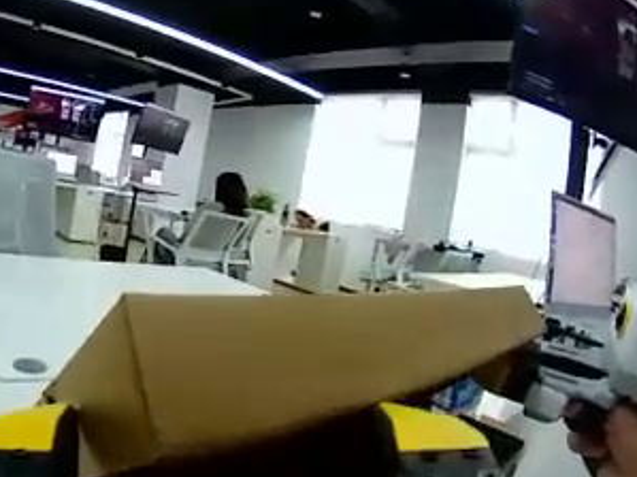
Input: Depth to the spot at pixel (226, 177), please. Roughly is fine.
Output: Roughly 3.2 meters.
Input: Depth to the spot at pixel (418, 160), please. Roughly is fine.
Output: Roughly 5.4 meters.
Input: Depth to the spot at pixel (211, 64), please. Roughly is fine.
Output: Roughly 5.4 meters.
Input: Depth to the spot at pixel (523, 143), please. Roughly is fine.
Output: Roughly 4.7 meters.
Input: Depth to the spot at pixel (429, 71), please. Roughly is fine.
Output: Roughly 5.1 meters.
Input: Depth to the spot at pixel (348, 207), please. Roughly is fine.
Output: Roughly 5.9 meters.
